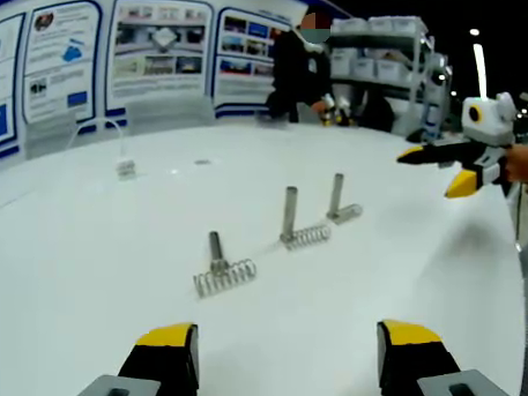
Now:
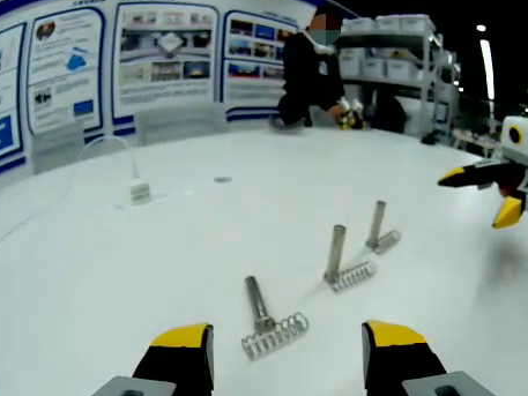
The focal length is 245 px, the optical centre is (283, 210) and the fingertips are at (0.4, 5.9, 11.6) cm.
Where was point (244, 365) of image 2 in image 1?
[194, 300]
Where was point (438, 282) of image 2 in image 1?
[393, 248]
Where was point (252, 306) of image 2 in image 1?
[212, 256]
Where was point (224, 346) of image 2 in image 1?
[179, 290]
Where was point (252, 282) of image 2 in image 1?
[214, 236]
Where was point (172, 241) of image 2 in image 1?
[150, 208]
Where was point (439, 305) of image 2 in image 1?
[392, 267]
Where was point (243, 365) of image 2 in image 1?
[193, 300]
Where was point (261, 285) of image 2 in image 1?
[222, 239]
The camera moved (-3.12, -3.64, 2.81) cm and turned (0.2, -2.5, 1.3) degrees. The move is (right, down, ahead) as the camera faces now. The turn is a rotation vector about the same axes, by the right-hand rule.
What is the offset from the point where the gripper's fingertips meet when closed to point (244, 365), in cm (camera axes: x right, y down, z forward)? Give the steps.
Same point in image 1: (194, 300)
Lens distortion: too large to triangulate
Estimated depth ≈ 14.5 cm
Right of the camera ≈ -2.7 cm
Down from the camera ≈ 10.8 cm
Offset = (right, down, depth) - fingertips = (-2.7, 10.8, 14.5) - (0.4, 5.9, 11.6) = (-3.1, 4.9, 2.9) cm
Is that point where the fingertips would close? no
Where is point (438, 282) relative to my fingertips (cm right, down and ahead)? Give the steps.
Same point in image 1: (393, 248)
Lens distortion: too large to triangulate
Estimated depth ≈ 22.1 cm
Right of the camera ≈ 16.9 cm
Down from the camera ≈ 7.8 cm
Offset = (right, down, depth) - fingertips = (16.9, 7.8, 22.1) - (0.4, 5.9, 11.6) = (16.5, 1.9, 10.5) cm
Is that point where the fingertips would close? no
